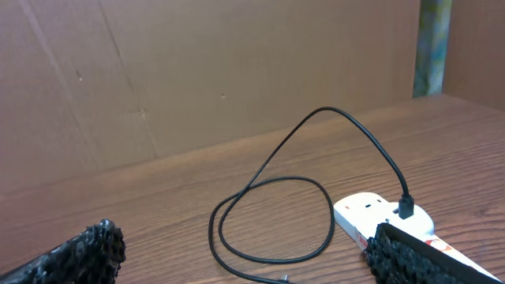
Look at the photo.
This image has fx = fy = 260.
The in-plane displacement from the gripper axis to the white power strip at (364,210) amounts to 13.8 centimetres to the right and 13.5 centimetres down.
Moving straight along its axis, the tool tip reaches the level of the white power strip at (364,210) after 17.7 centimetres.
